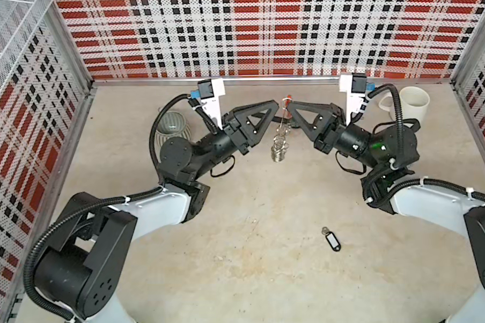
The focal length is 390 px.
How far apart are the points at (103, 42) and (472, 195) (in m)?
1.049
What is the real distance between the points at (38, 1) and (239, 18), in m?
0.512
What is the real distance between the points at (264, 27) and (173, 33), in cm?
27.1
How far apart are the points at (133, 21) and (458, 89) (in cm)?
103.7
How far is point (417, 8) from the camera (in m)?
1.096
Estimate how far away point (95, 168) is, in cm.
105.3
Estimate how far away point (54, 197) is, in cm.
100.7
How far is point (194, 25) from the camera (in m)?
1.146
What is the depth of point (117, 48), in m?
1.203
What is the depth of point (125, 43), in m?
1.182
